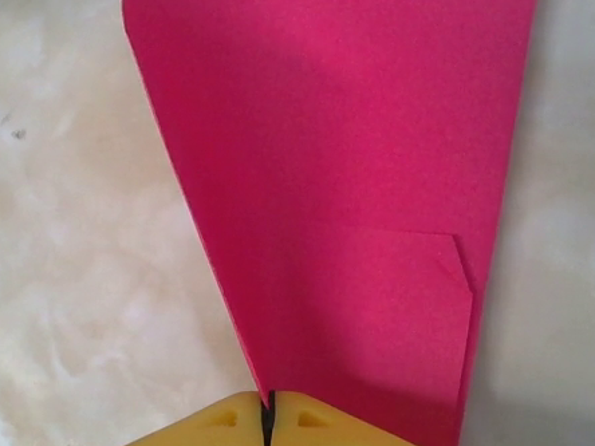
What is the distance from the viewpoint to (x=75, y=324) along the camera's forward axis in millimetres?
126

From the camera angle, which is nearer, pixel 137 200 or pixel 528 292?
pixel 528 292

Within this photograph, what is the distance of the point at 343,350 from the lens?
0.339 feet

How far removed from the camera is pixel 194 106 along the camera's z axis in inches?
5.40

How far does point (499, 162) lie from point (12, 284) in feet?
0.41

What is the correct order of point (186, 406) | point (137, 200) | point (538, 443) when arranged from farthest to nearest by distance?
point (137, 200), point (186, 406), point (538, 443)

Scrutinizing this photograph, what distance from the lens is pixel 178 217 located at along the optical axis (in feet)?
0.42

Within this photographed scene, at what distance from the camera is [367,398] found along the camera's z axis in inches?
3.92

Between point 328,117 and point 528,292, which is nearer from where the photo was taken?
point 528,292

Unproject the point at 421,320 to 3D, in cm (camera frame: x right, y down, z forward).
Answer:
(2.3, 1.8, 10.1)

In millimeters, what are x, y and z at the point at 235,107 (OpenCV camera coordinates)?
(-16, -29, 132)

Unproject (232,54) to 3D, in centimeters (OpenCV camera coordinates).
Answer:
(-1.7, -4.4, 13.8)

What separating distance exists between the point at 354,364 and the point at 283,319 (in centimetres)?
1.7

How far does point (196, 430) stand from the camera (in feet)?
0.25

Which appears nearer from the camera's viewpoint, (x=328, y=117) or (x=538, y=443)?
(x=538, y=443)

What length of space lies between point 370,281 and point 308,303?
0.044ft

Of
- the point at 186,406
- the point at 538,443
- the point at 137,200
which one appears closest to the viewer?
the point at 538,443

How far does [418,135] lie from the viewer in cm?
11.3

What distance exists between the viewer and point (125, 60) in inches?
5.99

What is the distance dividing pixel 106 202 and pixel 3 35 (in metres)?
0.09

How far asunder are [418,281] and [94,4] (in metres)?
0.14

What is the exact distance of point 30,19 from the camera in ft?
0.57
